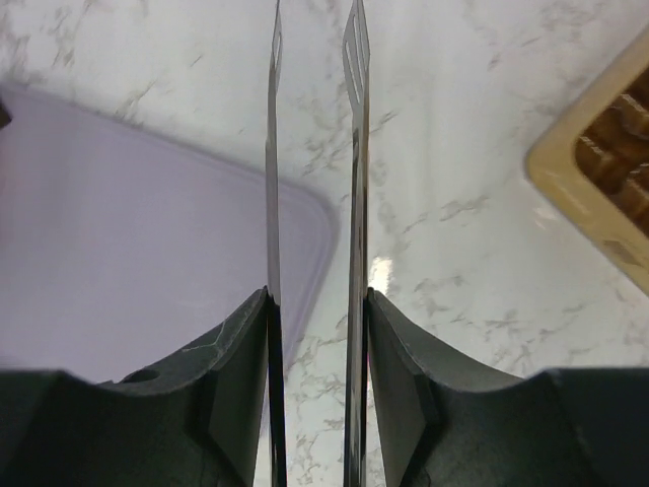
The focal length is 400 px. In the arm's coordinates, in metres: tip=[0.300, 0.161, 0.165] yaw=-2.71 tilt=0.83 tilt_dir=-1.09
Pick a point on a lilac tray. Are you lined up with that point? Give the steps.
Lilac tray: pixel (134, 232)
Going straight down, the gripper lands at: (330, 264)
Error right in the picture: about -0.150 m
Error up in the picture: about 0.025 m
Picture right, in the arm's axes = (cos(yaw), sin(yaw)) = (cos(-2.71), sin(-2.71)) = (-0.908, -0.418)
Picture up, in the arm's axes = (-sin(yaw), cos(yaw)) = (0.418, -0.908)
Move = error right * picture right + error up * picture up = -0.150 * (-0.908, -0.418) + 0.025 * (0.418, -0.908) = (0.147, 0.040) m
Target = tip + move = (0.300, 0.161) + (0.147, 0.040) = (0.447, 0.201) m
Distance to move = sqrt(0.147^2 + 0.040^2) = 0.152 m
Lined up (within 0.02 m)? 0.152 >= 0.02, so no
